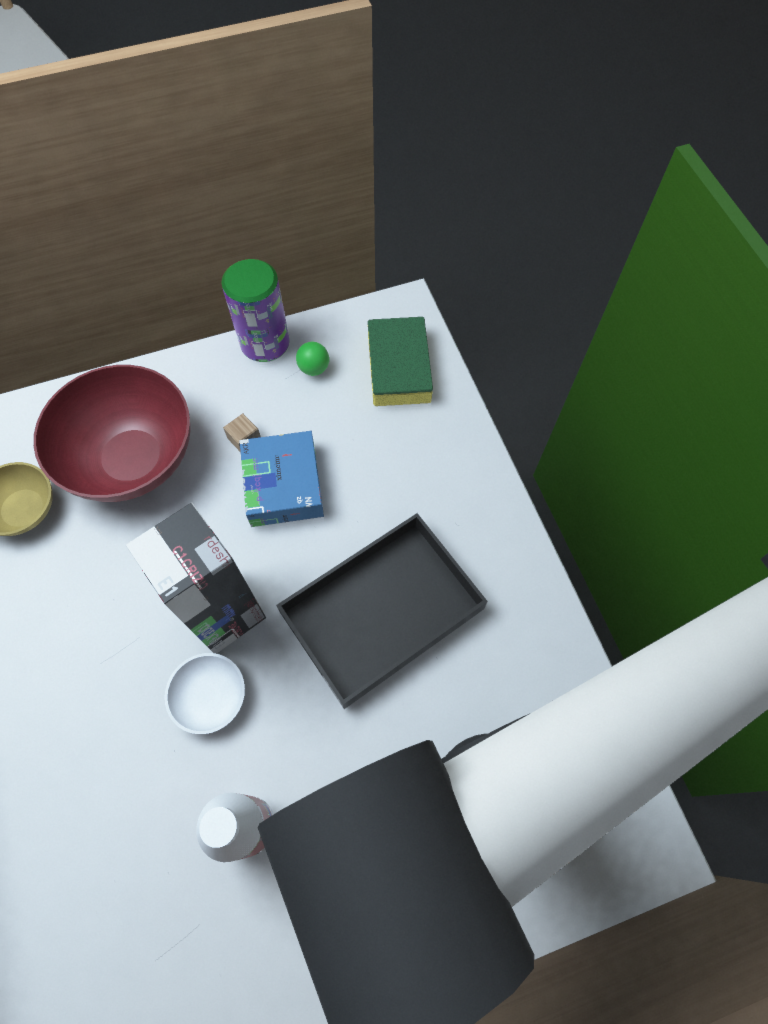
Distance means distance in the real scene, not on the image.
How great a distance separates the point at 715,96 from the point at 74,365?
2.401 metres

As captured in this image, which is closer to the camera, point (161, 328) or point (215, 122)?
point (215, 122)

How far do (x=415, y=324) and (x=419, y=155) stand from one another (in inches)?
66.42

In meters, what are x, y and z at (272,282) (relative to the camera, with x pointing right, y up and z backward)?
(-0.131, 0.269, -0.808)

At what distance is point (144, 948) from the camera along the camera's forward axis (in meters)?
0.640

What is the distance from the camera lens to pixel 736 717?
1.308 feet

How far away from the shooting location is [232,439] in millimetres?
837

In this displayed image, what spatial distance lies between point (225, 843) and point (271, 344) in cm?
57.8

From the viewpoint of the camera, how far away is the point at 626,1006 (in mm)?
449

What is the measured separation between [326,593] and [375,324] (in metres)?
0.359

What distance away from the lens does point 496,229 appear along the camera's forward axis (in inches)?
85.01

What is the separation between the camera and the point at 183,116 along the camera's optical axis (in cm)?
90.7

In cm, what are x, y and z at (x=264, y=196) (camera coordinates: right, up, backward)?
(-18.3, 48.3, -105.7)

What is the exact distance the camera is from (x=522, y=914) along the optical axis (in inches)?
25.65

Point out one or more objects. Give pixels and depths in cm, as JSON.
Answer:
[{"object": "sponge", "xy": [399, 361], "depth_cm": 87.1}, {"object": "bottle", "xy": [232, 826], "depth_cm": 55.9}]

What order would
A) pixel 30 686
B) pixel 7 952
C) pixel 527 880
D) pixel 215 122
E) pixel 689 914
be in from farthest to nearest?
pixel 215 122, pixel 30 686, pixel 7 952, pixel 689 914, pixel 527 880

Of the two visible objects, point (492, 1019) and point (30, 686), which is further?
point (30, 686)

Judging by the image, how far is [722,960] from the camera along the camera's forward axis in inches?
18.26
